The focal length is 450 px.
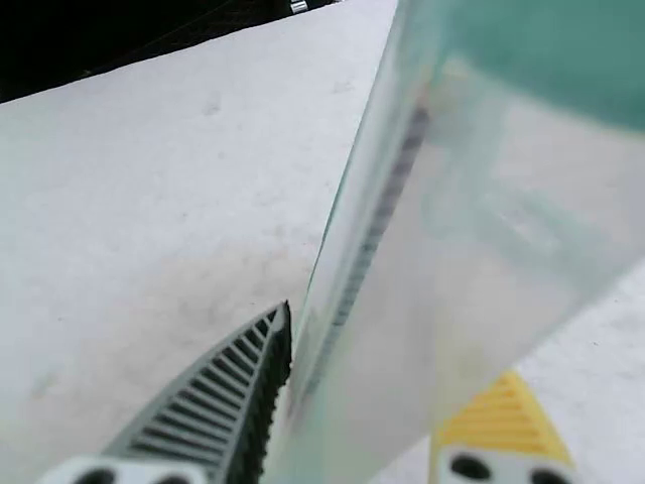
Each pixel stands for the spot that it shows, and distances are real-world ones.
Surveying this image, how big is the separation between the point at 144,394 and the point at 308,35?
33.8 centimetres

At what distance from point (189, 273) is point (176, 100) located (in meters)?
0.177

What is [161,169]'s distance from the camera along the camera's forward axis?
31.4 cm

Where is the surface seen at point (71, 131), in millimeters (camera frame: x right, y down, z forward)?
(-192, -84, 349)

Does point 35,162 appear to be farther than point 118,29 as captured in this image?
No

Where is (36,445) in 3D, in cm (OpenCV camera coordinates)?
(-12.9, 9.2, 20.4)

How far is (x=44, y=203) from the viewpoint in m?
0.302

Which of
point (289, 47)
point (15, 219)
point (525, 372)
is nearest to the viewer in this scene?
point (525, 372)

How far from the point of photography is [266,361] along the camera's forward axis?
105 millimetres

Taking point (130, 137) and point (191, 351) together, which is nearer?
point (191, 351)

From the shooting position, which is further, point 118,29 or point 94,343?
point 118,29

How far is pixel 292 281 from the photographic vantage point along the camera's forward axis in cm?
24.6

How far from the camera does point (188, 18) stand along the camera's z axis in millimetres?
578

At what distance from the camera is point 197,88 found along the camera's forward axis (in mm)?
375

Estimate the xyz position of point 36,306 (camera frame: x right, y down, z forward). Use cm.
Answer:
(-15.7, 3.5, 25.1)

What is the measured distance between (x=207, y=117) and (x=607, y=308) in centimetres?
29.0

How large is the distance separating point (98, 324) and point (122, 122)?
179 millimetres

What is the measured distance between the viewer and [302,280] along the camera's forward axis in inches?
9.64

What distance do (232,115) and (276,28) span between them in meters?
0.132

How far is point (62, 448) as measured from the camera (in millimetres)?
203

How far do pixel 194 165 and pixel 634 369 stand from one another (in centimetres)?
27.6

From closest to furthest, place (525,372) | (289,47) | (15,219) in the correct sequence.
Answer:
(525,372) < (15,219) < (289,47)

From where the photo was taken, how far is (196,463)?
78mm
